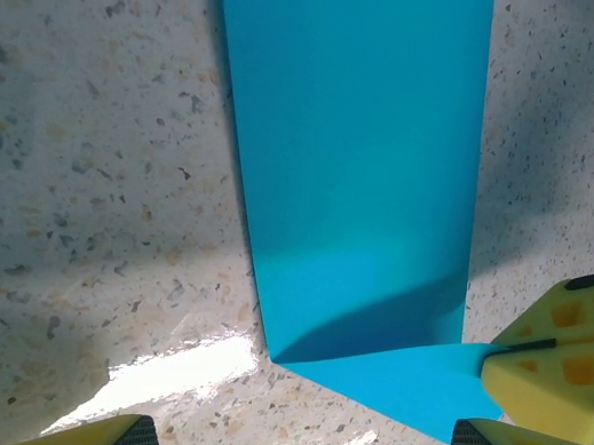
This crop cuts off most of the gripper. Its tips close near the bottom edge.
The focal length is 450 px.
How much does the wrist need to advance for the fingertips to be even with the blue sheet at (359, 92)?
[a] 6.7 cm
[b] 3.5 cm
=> [a] 6.7 cm
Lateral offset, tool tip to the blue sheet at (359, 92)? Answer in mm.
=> Right 15 mm.
